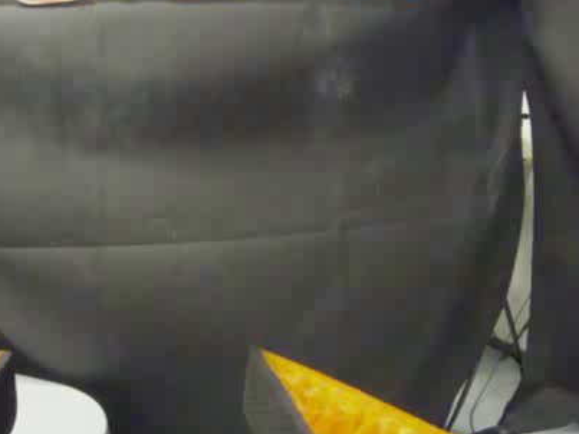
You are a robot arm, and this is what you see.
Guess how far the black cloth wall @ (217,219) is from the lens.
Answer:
50.3 centimetres
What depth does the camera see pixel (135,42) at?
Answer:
43.1 centimetres
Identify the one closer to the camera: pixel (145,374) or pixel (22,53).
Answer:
pixel (22,53)
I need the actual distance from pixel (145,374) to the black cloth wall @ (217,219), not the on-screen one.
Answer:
25.5 centimetres
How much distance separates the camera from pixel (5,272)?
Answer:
49.9 centimetres
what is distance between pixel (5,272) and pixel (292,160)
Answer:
37.9 centimetres
